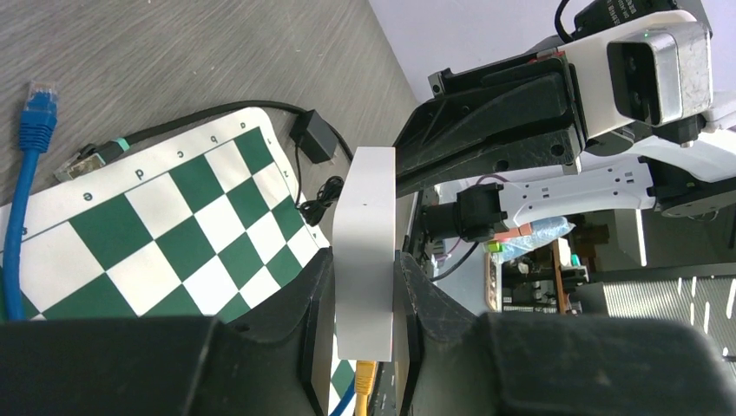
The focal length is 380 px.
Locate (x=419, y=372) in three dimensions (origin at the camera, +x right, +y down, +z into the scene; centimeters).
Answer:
(0.9, 2.7, 6.3)

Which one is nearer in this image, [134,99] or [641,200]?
[134,99]

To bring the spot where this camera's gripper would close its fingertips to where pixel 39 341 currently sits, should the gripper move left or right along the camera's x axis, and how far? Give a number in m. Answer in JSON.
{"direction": "left", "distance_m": 0.026}

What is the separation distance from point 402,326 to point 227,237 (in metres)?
0.25

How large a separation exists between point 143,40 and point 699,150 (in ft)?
1.71

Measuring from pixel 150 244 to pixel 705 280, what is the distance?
4989 millimetres

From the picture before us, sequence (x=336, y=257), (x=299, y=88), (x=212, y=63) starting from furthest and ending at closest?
1. (x=299, y=88)
2. (x=212, y=63)
3. (x=336, y=257)

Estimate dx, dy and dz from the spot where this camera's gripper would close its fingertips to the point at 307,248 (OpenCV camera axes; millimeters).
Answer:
(-61, 24, 250)

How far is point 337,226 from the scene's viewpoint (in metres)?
0.13

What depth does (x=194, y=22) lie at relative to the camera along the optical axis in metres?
0.32

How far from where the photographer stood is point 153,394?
0.03 m

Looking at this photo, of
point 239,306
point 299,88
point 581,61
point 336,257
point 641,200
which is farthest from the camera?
point 641,200

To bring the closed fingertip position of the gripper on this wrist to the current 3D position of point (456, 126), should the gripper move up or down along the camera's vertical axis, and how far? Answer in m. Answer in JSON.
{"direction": "up", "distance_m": 0.069}

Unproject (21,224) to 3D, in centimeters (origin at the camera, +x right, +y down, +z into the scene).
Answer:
(-18.3, 0.8, 19.6)

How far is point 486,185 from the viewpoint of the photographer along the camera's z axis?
608mm

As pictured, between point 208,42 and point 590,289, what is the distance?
10.813ft

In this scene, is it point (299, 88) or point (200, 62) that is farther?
point (299, 88)

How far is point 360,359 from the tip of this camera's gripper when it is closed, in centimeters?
4.4

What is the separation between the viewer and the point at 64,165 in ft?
0.71

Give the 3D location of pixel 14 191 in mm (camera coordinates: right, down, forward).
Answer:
(-190, -9, 200)

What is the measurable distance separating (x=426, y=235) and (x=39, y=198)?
1.767 ft

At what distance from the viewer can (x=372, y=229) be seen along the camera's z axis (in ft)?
0.43

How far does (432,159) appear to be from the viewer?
23.4 cm

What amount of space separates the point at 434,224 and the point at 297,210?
1.056 ft

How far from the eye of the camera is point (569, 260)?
9.483 feet

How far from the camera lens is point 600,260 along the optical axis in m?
3.83

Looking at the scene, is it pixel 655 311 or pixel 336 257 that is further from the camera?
pixel 655 311
